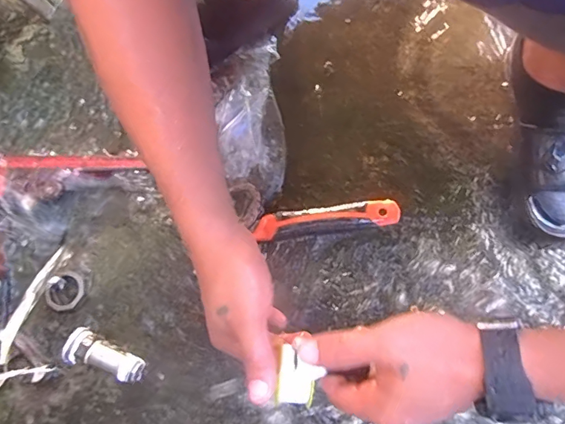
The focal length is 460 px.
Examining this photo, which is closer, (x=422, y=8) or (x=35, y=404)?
(x=35, y=404)

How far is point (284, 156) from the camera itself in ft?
1.905

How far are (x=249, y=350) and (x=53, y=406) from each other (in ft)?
1.094

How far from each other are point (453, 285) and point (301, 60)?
0.347m

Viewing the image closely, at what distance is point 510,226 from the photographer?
1.772ft

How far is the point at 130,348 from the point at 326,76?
0.416 metres

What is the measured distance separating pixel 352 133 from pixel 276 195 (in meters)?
0.128

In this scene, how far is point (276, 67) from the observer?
0.609m

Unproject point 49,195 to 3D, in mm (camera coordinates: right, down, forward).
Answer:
(-281, -21, 571)

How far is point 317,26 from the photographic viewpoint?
621 millimetres

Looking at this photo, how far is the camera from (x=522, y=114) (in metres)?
0.540

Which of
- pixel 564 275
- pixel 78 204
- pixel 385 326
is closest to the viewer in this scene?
pixel 385 326

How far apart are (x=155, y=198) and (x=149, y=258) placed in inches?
2.93

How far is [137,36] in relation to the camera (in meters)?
0.317

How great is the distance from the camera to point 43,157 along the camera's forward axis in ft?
1.933

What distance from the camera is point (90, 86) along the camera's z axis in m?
0.628

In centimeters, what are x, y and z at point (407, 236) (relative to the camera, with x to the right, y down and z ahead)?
(15.1, 3.0, 54.7)

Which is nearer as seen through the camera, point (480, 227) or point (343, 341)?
point (343, 341)

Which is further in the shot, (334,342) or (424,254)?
(424,254)

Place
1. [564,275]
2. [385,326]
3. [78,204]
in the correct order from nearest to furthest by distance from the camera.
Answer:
[385,326] → [564,275] → [78,204]

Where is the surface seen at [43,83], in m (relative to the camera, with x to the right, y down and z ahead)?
(-0.322, -0.174, 0.635)

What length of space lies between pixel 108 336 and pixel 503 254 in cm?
47.4

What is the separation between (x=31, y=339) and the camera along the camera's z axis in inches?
21.71
